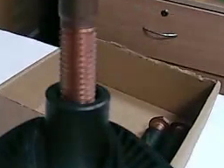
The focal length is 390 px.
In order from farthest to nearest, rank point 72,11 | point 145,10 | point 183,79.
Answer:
point 145,10 > point 183,79 > point 72,11

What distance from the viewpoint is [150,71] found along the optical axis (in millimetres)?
411

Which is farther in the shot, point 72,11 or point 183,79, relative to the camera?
point 183,79

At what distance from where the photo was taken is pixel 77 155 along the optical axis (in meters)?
0.123

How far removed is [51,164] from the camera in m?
0.127

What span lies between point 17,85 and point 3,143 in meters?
0.223

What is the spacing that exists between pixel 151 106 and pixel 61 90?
0.996 feet

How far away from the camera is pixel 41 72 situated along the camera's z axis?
36.6cm

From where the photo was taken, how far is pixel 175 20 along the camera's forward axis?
1176 millimetres

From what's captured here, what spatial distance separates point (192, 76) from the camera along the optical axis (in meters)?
0.394

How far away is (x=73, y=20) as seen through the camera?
111mm

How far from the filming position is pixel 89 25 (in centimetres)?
11.3

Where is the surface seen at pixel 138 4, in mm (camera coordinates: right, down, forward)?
(80, -238, 1187)

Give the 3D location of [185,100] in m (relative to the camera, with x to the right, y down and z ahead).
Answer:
(0.074, 0.017, 0.406)

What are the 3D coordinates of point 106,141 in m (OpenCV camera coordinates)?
(-0.002, 0.019, 0.128)

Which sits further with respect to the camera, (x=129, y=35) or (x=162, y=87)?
(x=129, y=35)

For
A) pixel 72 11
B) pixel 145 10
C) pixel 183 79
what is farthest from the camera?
pixel 145 10

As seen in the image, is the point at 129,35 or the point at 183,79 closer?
the point at 183,79

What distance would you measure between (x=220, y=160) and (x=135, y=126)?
0.269 ft

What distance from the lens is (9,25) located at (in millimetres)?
1440

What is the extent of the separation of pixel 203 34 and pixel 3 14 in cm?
69.8

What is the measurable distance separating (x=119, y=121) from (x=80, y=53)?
27.3 centimetres

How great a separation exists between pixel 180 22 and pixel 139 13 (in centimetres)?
12.6
